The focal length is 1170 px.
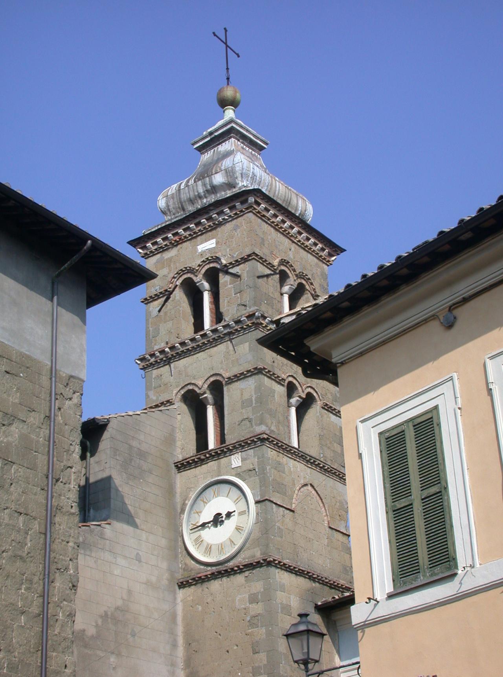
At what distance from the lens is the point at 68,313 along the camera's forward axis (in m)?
14.4

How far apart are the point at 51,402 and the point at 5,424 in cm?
79

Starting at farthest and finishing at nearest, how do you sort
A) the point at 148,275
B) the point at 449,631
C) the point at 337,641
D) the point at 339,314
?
1. the point at 337,641
2. the point at 148,275
3. the point at 339,314
4. the point at 449,631

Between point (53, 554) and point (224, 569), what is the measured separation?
11.1m

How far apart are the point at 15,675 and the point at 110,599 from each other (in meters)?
10.4

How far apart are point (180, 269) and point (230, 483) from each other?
6.38 metres

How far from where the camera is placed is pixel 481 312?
10.8 meters

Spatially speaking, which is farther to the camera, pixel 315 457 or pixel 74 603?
pixel 315 457

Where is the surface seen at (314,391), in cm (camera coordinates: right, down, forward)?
(145, 121, 2678)

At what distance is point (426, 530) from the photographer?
34.6 ft

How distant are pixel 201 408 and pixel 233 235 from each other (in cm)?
421

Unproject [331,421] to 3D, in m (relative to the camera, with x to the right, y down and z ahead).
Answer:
(1.86, 1.93, 27.02)

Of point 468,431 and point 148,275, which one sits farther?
point 148,275

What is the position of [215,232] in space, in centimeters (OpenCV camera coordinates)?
(-86, -256, 2830)

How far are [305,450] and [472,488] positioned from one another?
15.8 metres

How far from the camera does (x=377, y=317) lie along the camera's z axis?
1194 centimetres

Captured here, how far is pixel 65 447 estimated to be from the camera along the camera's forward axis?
1359cm

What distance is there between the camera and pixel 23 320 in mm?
13641

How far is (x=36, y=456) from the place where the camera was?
43.1 feet

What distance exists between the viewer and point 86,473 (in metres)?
23.5

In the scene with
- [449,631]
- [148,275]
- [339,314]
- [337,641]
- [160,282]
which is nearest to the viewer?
[449,631]

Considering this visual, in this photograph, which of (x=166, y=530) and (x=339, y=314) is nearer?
(x=339, y=314)

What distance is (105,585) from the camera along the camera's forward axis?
22016 millimetres
